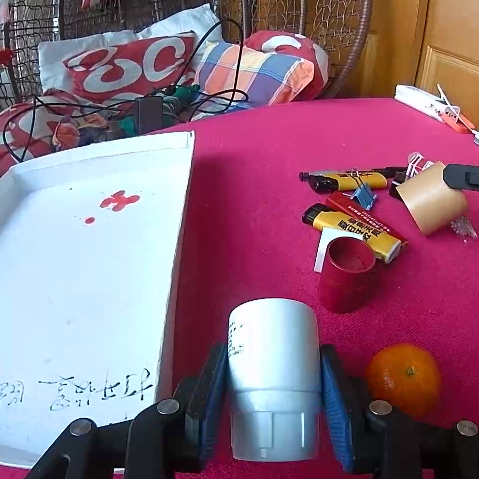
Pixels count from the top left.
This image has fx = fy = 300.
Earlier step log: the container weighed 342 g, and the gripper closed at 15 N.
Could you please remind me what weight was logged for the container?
The container's logged weight was 342 g.
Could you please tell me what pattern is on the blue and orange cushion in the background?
A plaid check pattern
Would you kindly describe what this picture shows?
A black gripper holds a white plastic container above a bright pink-red tabletop with a white tray, an orange fruit, lighters and other small items, with cushions on a woven seat behind.
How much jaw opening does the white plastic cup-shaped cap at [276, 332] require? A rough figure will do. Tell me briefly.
Looks like 0.03m.
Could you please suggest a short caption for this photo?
Robot gripper at a cluttered table
